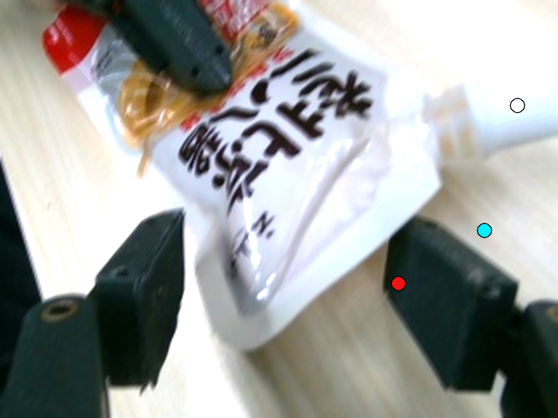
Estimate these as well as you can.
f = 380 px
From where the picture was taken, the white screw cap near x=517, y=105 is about 9.5 cm away.
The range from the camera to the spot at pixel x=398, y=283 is 8.7 cm.
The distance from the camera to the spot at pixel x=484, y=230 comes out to 11.0 cm.
